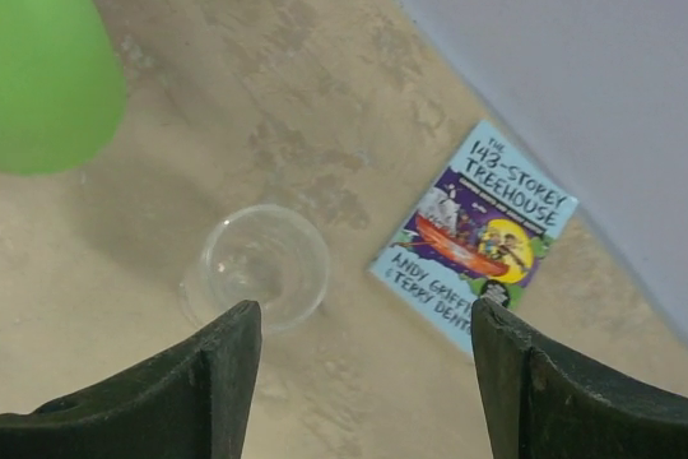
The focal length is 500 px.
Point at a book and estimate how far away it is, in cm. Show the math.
Position in the image: (475, 237)
Opposite edges: (422, 196), (531, 278)
Apparent size = sqrt((531 - 422)^2 + (278 - 196)^2) = 136 px
Physical size ≈ 13.2 cm
Distance from the camera = focal length * physical size / apparent size = 500 * 13.2 / 136 = 48.5 cm
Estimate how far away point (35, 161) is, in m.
0.215
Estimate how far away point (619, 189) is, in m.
0.510
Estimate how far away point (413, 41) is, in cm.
49.4
